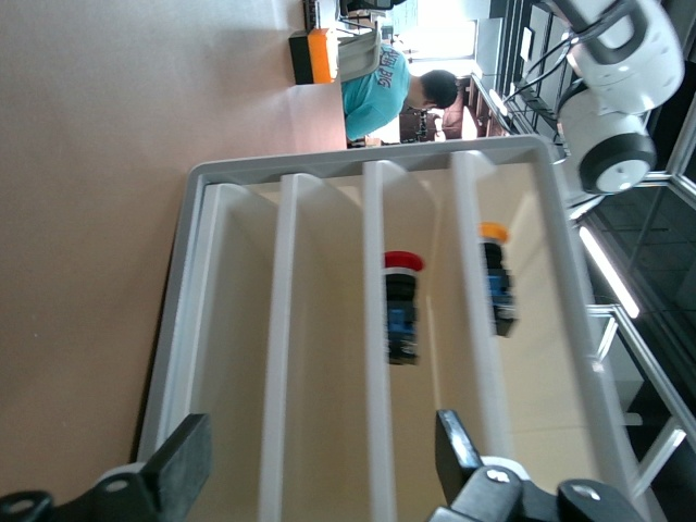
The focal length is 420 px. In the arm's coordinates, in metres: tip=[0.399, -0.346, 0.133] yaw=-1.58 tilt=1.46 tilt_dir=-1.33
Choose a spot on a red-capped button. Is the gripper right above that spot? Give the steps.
Red-capped button: pixel (400, 307)
Going straight down, the gripper lands at: (7, 422)
Offset right in the picture ≈ 0.125 m
Offset up in the picture ≈ 0.052 m
Picture right, in the arm's axes = (cos(yaw), sin(yaw)) = (cos(-1.58), sin(-1.58)) = (-0.009, -1.000)
Picture up, in the arm's axes = (-sin(yaw), cos(yaw)) = (1.000, -0.009)
Move = offset right · picture right + offset up · picture up = 0.125 · (-0.009, -1.000) + 0.052 · (1.000, -0.009) = (0.051, -0.125) m
New position = tip + move = (0.399, -0.346) + (0.051, -0.125) = (0.450, -0.471) m
Distance to move = √(0.051² + (-0.125)²) = 0.135 m
Lined up (within 0.02 m)? 0.135 ≥ 0.02, so no
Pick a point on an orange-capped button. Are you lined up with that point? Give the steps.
Orange-capped button: pixel (498, 285)
Going straight down, the gripper lands at: (7, 422)
Offset right in the picture ≈ 0.124 m
Offset up in the picture ≈ 0.065 m
Picture right, in the arm's axes = (cos(yaw), sin(yaw)) = (cos(-1.58), sin(-1.58)) = (-0.009, -1.000)
Picture up, in the arm's axes = (-sin(yaw), cos(yaw)) = (1.000, -0.009)
Move = offset right · picture right + offset up · picture up = 0.124 · (-0.009, -1.000) + 0.065 · (1.000, -0.009) = (0.064, -0.125) m
New position = tip + move = (0.399, -0.346) + (0.064, -0.125) = (0.463, -0.471) m
Distance to move = √(0.064² + (-0.125)²) = 0.140 m
Lined up (within 0.02 m)? 0.140 ≥ 0.02, so no
